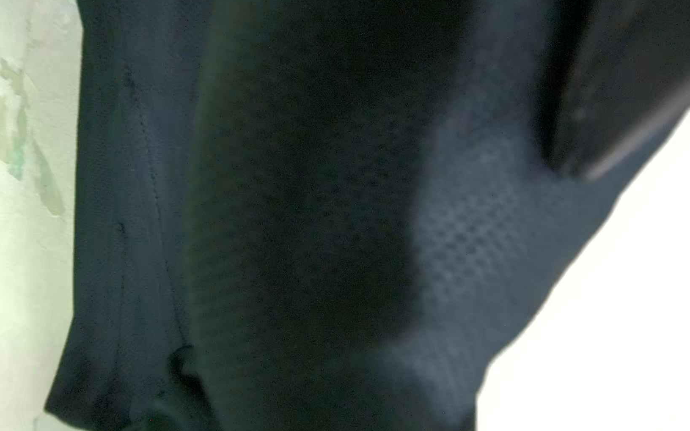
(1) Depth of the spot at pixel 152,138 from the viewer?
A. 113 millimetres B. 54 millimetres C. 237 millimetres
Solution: A
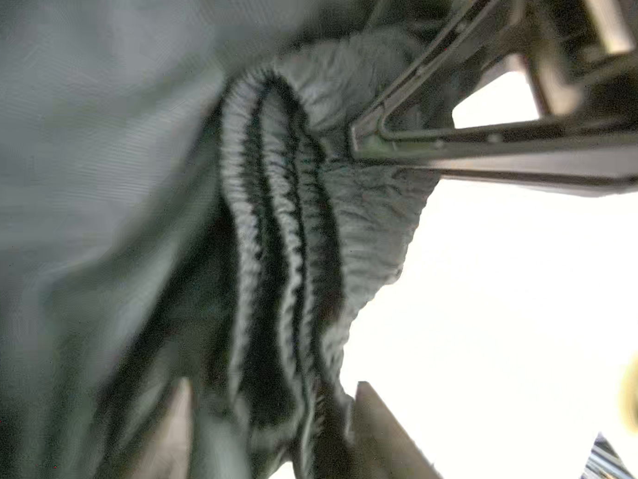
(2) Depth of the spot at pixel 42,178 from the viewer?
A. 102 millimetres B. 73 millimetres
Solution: B
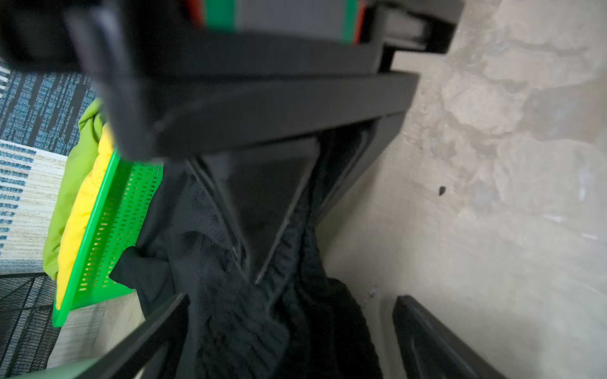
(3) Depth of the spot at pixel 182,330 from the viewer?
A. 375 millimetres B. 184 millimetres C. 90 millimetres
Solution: C
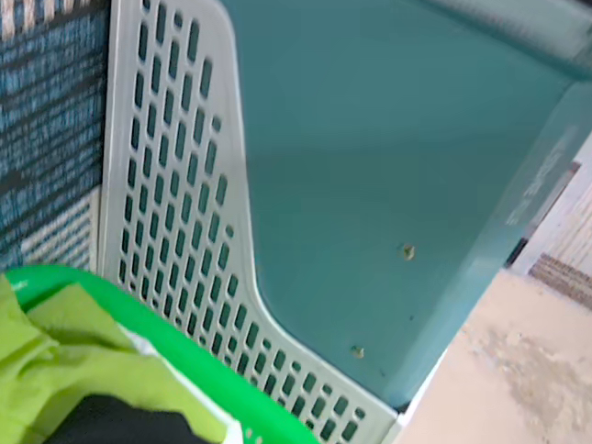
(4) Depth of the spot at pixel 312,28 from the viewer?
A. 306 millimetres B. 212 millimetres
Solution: A
